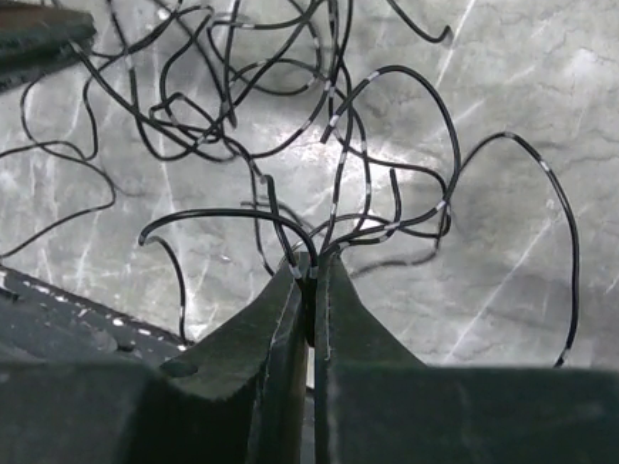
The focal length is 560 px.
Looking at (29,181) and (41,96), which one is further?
(29,181)

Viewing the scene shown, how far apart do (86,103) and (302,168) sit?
0.349ft

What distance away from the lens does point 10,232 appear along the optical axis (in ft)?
0.946

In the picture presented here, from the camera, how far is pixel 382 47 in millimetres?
168

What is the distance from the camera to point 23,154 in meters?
0.267

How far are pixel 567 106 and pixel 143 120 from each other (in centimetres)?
15.7

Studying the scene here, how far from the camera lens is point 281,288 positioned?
0.379ft

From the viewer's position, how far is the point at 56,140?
25.3cm

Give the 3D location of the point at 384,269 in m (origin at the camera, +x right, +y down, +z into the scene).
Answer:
(0.026, 0.013, 0.190)

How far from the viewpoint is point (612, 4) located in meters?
0.136

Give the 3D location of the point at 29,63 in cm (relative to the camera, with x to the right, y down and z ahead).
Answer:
(-7.6, -4.6, 15.2)

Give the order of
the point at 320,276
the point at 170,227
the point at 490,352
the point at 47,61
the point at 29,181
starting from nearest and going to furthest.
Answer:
the point at 320,276 < the point at 47,61 < the point at 490,352 < the point at 170,227 < the point at 29,181

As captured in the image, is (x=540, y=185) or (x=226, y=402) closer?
(x=226, y=402)

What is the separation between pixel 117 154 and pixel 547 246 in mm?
172

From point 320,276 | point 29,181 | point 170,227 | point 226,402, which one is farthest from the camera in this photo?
point 29,181

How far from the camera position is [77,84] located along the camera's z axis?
0.775 ft

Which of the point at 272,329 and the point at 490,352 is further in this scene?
the point at 490,352

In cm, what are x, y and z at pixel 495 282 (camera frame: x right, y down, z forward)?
(5.8, 1.6, 17.3)

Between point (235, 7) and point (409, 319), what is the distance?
12.2cm

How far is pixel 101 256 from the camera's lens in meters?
0.259

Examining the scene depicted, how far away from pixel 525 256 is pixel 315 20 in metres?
0.099

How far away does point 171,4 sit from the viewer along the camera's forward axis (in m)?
0.201

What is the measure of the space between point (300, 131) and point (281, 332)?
11.0 cm
